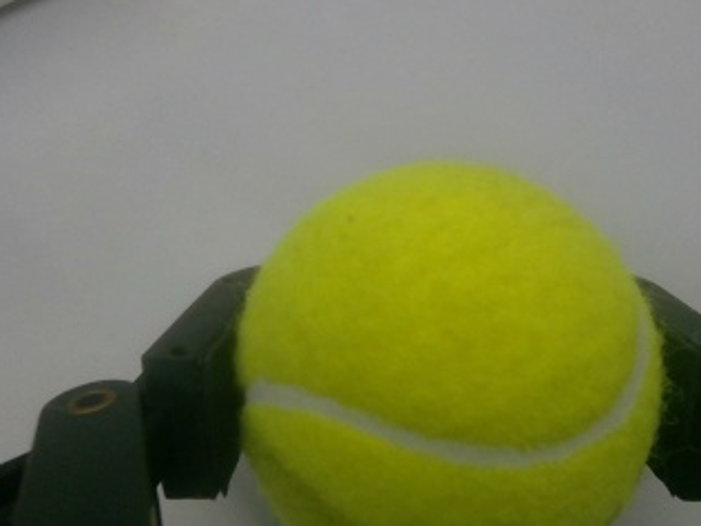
- point x=277, y=312 camera depth (centimetres): 7.0
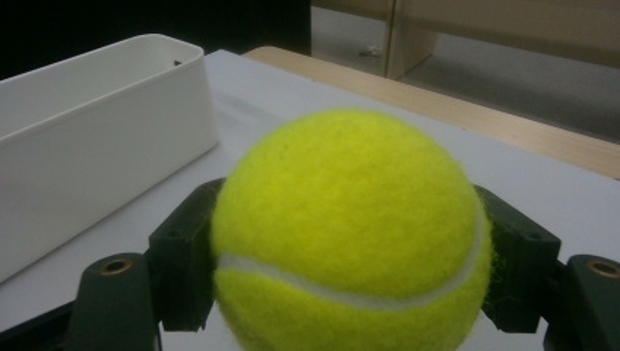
- point x=566, y=51 camera depth (centimetres): 130.6
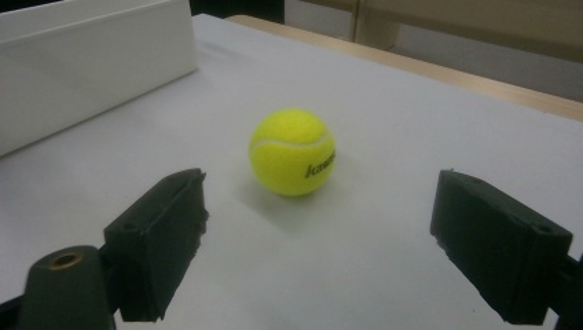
- point x=222, y=136 camera depth (centimetres): 30.5
